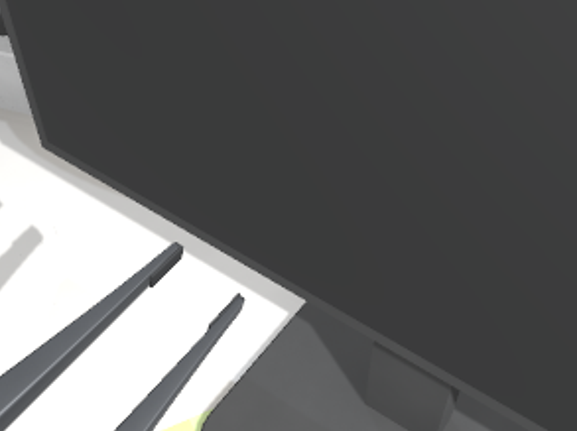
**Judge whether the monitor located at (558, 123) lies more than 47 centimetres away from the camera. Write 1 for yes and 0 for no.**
0

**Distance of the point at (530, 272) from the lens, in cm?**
36.4 centimetres

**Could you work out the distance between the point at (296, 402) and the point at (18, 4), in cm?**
30.3 centimetres

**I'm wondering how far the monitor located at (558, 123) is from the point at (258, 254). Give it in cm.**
24.0 centimetres

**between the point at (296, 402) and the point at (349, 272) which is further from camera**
The point at (296, 402)

